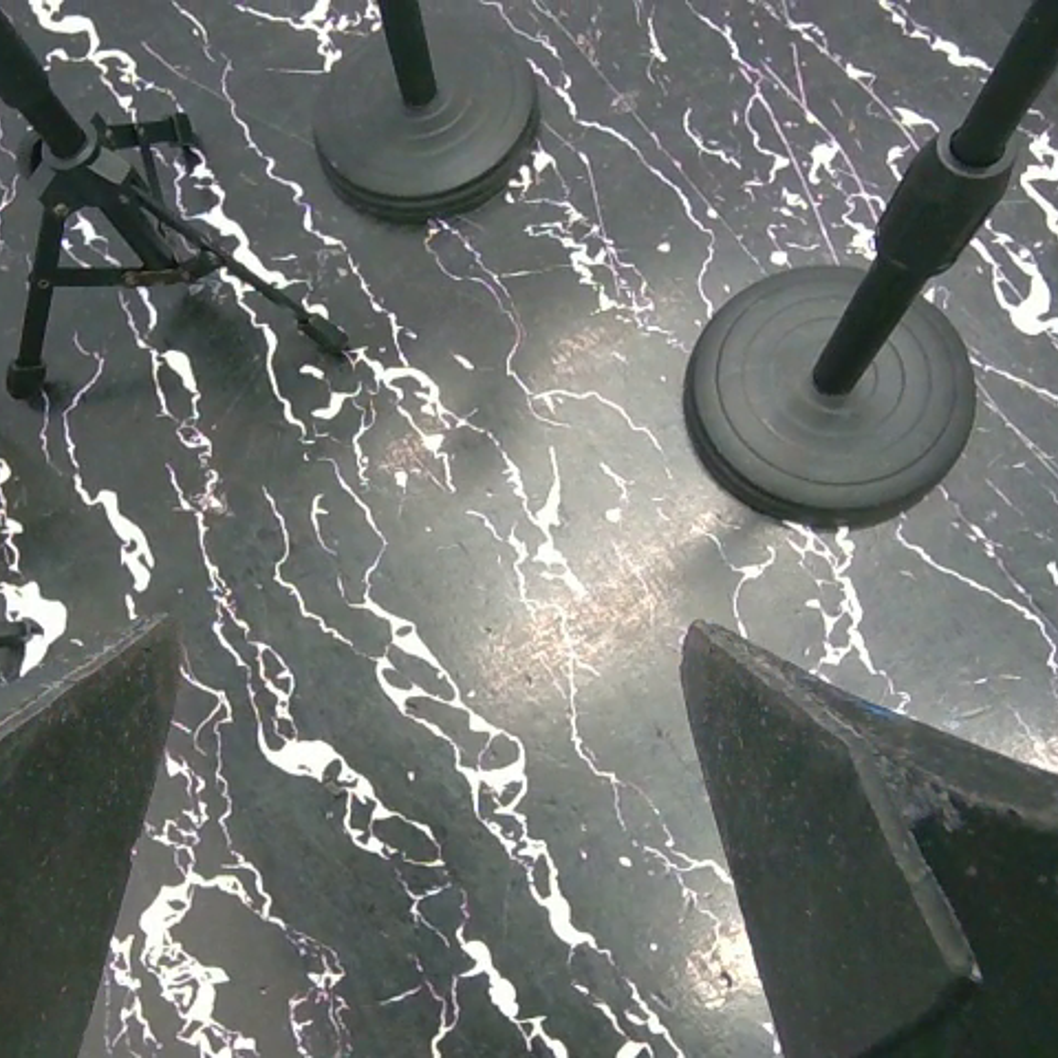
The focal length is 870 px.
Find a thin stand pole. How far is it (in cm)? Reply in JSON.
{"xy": [953, 186], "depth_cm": 21.5}
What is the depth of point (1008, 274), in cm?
35.3
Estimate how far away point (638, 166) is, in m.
0.395
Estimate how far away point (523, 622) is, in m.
0.346
